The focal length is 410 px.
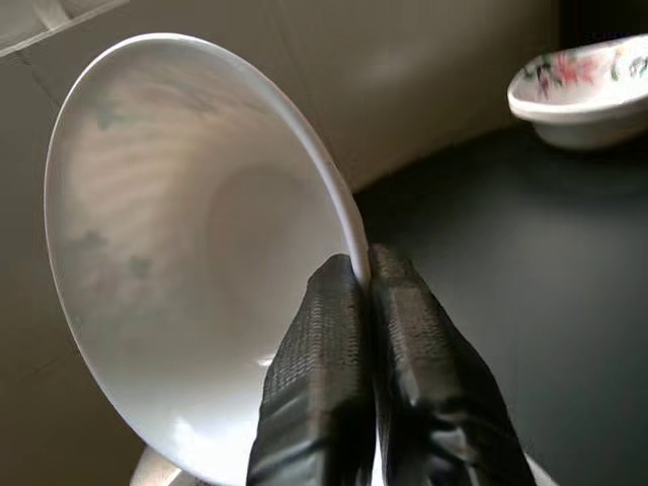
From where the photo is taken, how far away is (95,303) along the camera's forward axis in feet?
0.53

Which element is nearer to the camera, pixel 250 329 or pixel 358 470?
pixel 358 470

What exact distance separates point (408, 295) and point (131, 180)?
12.5 centimetres

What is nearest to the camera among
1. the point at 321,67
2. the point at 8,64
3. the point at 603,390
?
the point at 603,390

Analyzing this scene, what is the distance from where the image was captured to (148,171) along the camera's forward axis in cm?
15.3

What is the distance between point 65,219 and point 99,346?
0.05 m

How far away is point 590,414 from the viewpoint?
193 millimetres

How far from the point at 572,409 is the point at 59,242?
23.9 cm

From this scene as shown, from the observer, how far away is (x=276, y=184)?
0.15 meters

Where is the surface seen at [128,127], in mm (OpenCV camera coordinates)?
(-63, -36, 131)

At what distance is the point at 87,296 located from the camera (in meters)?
0.16

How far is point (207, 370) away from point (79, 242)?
0.07 meters

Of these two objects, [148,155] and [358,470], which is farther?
[148,155]

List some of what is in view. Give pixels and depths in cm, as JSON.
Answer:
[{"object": "small bowl", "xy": [587, 91], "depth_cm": 39.5}]

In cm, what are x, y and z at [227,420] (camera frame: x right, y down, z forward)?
(-3.6, 6.8, 15.2)

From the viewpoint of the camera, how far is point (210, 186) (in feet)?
0.53

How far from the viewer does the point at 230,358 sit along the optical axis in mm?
166

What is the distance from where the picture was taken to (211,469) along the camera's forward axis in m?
0.14
